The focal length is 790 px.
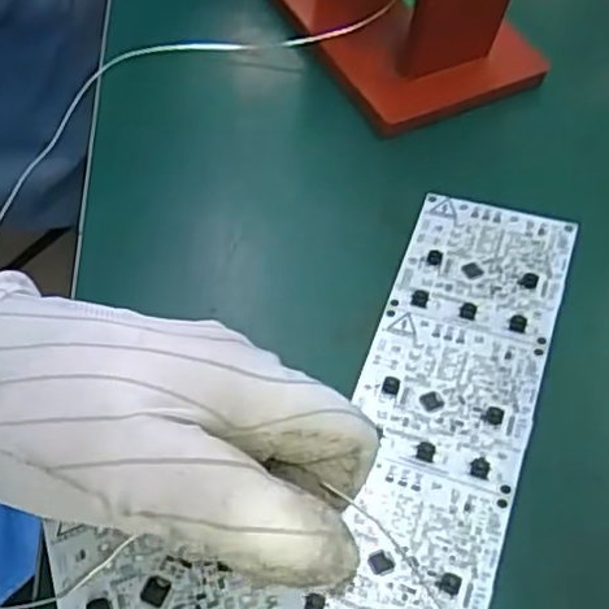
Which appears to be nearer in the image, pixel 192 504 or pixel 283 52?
pixel 192 504

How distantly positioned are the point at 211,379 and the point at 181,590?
65mm

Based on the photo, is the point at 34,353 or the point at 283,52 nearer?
the point at 34,353

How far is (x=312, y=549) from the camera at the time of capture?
178 millimetres

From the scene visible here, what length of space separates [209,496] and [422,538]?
0.461ft

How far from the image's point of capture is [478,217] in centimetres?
38.3

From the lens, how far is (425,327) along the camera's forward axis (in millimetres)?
345

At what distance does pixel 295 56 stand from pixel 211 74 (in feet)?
0.149

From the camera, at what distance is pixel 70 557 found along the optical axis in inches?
8.76

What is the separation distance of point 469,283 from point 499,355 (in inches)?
1.50

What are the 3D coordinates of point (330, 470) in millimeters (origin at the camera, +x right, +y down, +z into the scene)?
(6, 43, 206)

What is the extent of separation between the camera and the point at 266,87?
43.4 cm

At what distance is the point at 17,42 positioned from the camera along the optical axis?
2.222ft

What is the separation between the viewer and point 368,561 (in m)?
0.282

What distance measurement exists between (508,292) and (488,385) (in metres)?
0.048

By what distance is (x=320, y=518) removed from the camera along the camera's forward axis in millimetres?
183

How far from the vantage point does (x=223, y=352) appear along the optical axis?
197mm

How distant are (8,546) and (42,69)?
0.453m

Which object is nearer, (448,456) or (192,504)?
(192,504)

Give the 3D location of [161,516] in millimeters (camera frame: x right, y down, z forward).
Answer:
(-31, 46, 167)

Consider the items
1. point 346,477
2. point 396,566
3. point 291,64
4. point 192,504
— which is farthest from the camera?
point 291,64

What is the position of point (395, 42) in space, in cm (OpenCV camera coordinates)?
(4.4, -13.3, 42.9)

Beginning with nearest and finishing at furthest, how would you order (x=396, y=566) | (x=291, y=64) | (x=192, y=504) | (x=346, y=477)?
(x=192, y=504) < (x=346, y=477) < (x=396, y=566) < (x=291, y=64)
